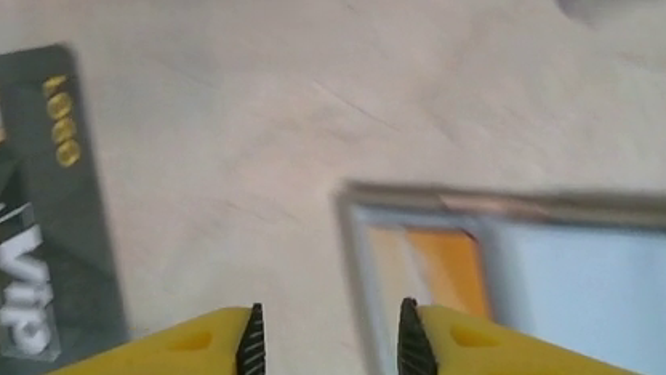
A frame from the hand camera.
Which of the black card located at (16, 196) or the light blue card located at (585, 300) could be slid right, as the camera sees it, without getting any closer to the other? The light blue card
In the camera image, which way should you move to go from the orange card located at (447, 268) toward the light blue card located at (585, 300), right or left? Right
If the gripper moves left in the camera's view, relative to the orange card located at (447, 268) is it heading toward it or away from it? Away from it
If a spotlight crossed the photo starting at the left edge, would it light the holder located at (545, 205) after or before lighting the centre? After
